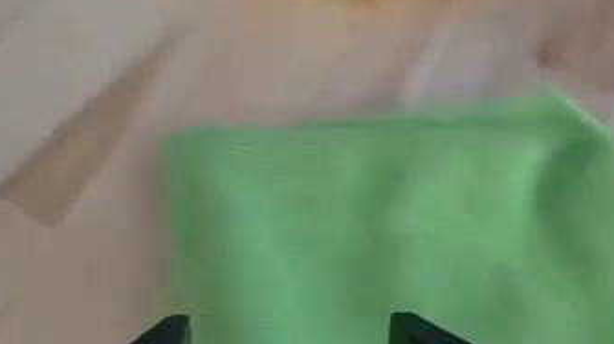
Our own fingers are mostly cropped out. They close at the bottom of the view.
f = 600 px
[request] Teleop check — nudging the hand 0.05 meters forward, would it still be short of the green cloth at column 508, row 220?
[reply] Yes
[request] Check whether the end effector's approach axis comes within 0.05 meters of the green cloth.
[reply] No
